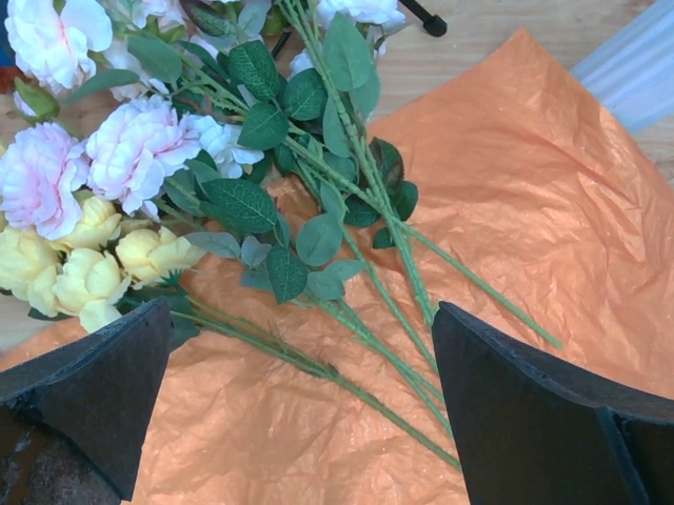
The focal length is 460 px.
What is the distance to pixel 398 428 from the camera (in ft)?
1.174

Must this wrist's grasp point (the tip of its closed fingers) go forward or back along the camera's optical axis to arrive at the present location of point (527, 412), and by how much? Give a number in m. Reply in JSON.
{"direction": "back", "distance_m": 0.059}

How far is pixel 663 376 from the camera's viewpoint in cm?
42.4

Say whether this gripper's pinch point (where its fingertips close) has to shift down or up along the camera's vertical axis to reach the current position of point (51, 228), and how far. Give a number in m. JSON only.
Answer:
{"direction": "up", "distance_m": 0.033}

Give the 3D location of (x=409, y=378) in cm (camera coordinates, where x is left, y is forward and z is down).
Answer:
(-5.4, 35.2, 9.6)

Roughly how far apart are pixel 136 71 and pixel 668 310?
48.7cm

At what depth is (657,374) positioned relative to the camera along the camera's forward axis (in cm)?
42.2

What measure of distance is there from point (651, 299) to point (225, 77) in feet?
1.354

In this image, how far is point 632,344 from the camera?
0.422 meters

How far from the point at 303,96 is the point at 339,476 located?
0.921ft

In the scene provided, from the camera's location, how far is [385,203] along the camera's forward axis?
0.360 metres

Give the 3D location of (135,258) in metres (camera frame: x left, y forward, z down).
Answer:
(0.120, 0.262, 0.003)

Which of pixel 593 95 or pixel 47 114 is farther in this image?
pixel 593 95

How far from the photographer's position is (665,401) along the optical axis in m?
0.077

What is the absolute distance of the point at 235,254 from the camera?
28.6 cm

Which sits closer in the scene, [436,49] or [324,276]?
[324,276]

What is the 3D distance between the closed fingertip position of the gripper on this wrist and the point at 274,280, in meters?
0.127

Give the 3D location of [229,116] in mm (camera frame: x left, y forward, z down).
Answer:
(76, 314, -95)

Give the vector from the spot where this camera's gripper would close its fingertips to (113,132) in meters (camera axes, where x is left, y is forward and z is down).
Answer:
(0.116, 0.102, -0.088)

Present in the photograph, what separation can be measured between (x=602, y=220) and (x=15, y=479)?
443 mm

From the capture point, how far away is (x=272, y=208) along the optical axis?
0.987 feet

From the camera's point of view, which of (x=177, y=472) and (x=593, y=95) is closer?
(x=177, y=472)

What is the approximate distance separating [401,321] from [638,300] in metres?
0.227

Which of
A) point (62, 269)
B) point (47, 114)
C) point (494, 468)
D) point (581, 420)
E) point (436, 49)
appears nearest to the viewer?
point (581, 420)

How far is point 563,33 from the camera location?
1.564 ft

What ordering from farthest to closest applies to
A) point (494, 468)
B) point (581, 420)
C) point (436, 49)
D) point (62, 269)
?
1. point (436, 49)
2. point (62, 269)
3. point (494, 468)
4. point (581, 420)

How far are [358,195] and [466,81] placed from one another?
0.180 meters
